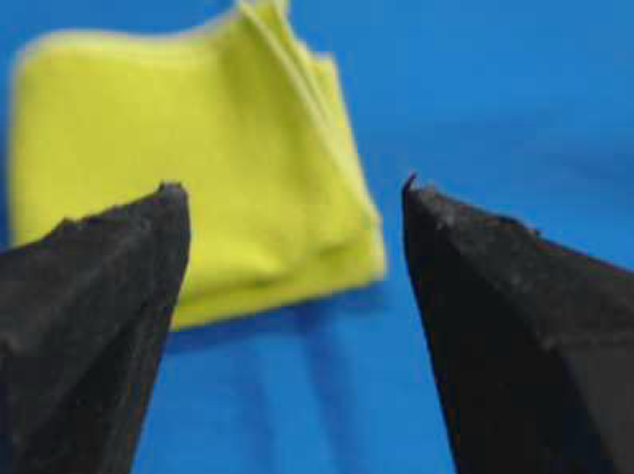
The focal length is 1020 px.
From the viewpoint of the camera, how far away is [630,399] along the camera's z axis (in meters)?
0.090

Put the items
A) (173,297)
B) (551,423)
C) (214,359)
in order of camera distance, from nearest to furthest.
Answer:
(551,423) < (173,297) < (214,359)

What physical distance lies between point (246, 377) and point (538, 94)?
20.1 cm

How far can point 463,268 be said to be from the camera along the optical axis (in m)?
0.127

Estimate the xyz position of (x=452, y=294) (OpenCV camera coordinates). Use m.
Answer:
(0.018, 0.008, 0.136)

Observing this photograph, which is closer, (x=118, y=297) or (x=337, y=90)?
(x=118, y=297)

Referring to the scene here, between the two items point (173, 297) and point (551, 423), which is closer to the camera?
point (551, 423)

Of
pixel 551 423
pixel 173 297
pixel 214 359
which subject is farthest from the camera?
pixel 214 359

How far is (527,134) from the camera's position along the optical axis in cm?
47.2

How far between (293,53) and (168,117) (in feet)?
0.206

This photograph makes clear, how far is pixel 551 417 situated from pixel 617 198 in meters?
0.372

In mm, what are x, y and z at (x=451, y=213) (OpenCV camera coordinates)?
(19, -3, 143)

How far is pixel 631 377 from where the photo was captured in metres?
0.091

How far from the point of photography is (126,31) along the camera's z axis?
51.5 cm

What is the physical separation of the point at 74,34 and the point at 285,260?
19.3 cm

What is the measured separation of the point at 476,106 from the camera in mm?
483

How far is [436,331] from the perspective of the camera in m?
0.147

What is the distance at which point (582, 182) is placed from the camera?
1.497ft

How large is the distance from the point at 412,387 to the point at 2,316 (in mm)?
311

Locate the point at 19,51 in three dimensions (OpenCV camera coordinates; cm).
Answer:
(-15.1, -9.4, 50.6)

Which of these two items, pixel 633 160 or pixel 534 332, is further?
pixel 633 160

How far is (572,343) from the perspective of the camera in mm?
96

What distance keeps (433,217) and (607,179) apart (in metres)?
0.335
